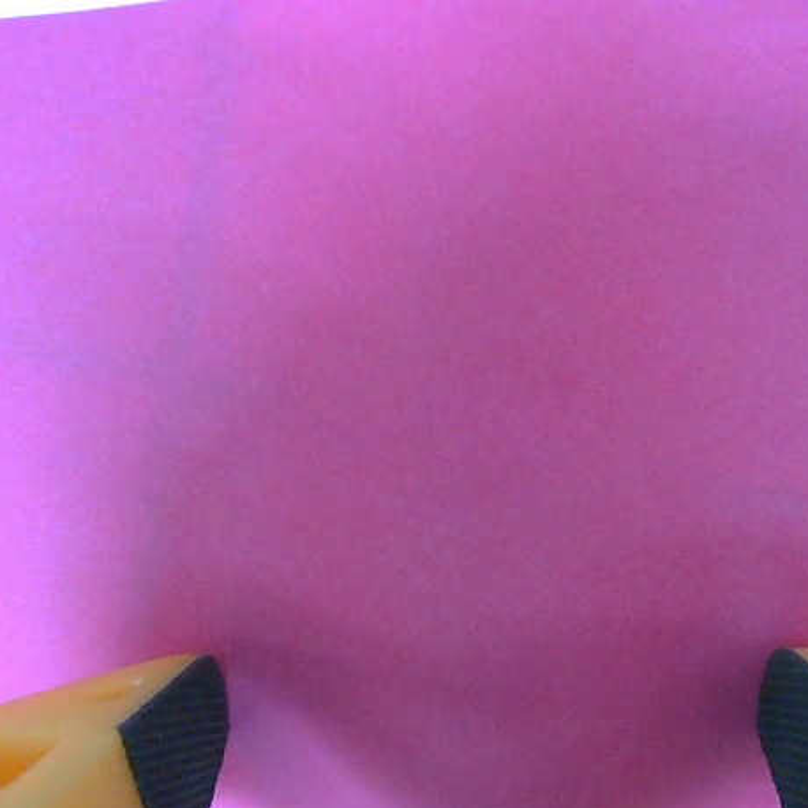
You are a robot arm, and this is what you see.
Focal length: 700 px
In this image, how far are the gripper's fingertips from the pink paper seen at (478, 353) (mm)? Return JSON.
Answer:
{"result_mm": 45}
